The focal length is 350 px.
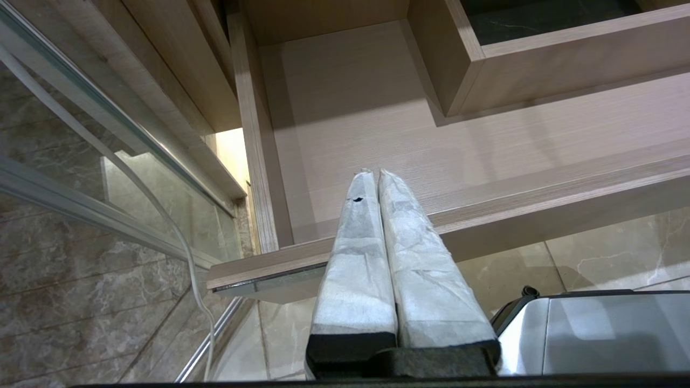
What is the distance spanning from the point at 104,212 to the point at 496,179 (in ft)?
1.40

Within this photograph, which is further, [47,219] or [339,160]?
[47,219]

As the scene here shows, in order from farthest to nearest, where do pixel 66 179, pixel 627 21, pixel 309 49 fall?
pixel 309 49 → pixel 627 21 → pixel 66 179

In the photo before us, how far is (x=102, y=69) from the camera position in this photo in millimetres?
309

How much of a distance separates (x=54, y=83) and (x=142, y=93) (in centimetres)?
10.1

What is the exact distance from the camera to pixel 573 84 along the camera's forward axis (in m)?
0.47

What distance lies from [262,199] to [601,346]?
1.392 ft

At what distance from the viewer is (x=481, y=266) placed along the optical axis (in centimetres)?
66.4

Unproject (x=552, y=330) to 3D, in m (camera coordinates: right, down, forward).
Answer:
(0.251, 0.156, 0.408)

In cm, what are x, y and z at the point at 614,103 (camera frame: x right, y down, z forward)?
(38.2, -13.7, 47.8)

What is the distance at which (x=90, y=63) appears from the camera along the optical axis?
294 mm

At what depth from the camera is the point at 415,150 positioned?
1.511ft

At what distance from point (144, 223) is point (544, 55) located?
1.521 feet

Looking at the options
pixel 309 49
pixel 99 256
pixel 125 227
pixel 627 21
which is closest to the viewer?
pixel 125 227

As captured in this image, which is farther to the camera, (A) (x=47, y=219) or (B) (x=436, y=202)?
(A) (x=47, y=219)

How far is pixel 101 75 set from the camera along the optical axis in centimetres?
30.6

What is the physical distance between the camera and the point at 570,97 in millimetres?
480

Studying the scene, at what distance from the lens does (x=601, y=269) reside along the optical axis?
2.119ft

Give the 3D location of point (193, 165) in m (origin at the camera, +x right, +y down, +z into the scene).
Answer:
(-0.211, -0.049, 0.483)

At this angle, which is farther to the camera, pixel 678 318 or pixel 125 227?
pixel 678 318

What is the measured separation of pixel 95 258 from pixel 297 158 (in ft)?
1.48

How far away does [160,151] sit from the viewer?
39.8 cm

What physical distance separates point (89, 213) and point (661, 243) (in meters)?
0.91
